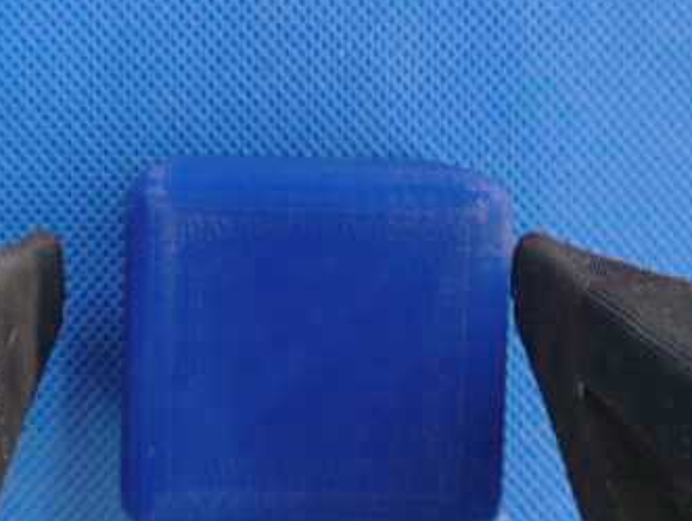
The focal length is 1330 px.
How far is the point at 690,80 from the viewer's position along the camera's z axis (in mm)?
174

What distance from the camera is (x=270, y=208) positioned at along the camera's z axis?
13.3 cm

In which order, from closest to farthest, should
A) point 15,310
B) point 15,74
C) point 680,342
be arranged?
point 680,342 < point 15,310 < point 15,74

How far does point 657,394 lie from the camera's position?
118 mm

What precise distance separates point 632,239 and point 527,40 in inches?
1.16

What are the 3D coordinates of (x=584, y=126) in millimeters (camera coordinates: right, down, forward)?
(31, -17, 173)

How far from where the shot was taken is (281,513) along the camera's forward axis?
13.5 cm

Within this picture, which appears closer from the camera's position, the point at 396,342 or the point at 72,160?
the point at 396,342

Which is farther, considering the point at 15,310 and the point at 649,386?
the point at 15,310

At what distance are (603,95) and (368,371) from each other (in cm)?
5.9

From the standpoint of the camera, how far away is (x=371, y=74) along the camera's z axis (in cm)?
17.1

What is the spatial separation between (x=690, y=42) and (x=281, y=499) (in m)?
0.083

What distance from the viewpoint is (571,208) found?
0.574ft

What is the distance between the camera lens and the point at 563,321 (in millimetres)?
146

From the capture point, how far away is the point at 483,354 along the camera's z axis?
0.136m

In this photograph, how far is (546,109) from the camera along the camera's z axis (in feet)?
0.567

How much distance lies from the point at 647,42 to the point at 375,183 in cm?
5.7

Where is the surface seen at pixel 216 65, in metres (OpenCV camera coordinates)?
(-0.017, -0.025, 0.169)

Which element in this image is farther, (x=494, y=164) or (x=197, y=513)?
(x=494, y=164)

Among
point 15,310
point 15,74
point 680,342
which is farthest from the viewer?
point 15,74

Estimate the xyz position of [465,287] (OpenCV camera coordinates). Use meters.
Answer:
(0.012, 0.003, 0.135)
